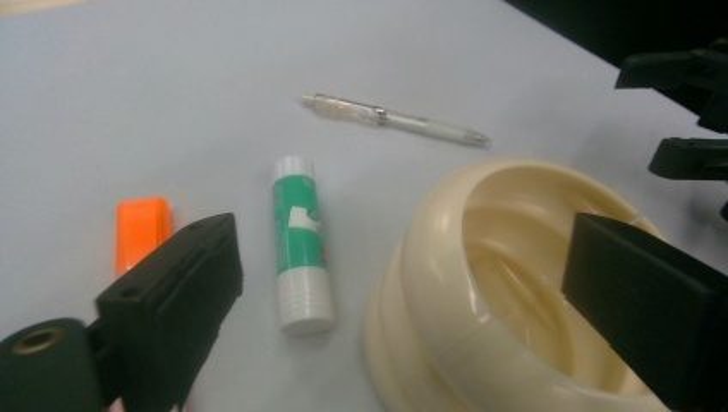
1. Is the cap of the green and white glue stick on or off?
on
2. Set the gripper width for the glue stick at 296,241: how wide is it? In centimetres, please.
Approximately 2.3 cm.
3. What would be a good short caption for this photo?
Robot gripper above stationery and a cream container
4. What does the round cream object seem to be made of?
It seems to be made of smooth, shiny plastic.
